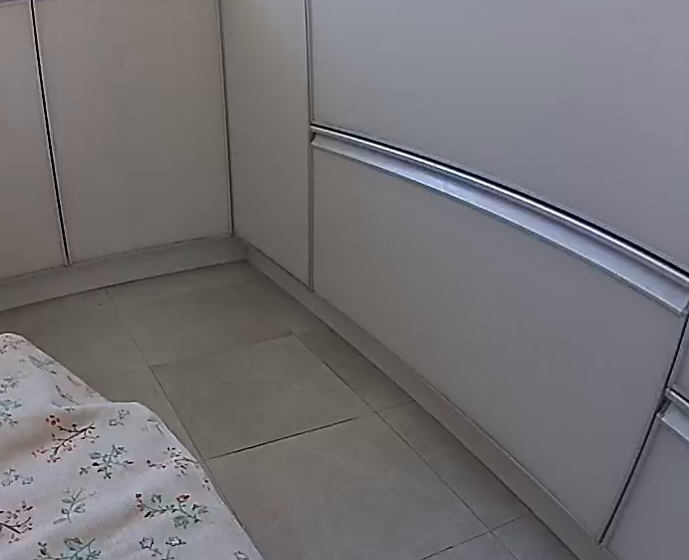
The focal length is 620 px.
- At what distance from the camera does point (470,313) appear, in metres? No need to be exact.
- 0.80 m
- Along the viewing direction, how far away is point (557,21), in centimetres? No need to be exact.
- 58 cm
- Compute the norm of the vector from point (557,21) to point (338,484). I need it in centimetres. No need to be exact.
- 65 cm
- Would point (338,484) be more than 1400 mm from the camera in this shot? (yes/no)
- no
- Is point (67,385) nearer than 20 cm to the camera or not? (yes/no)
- no
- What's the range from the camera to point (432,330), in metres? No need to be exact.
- 0.88 m
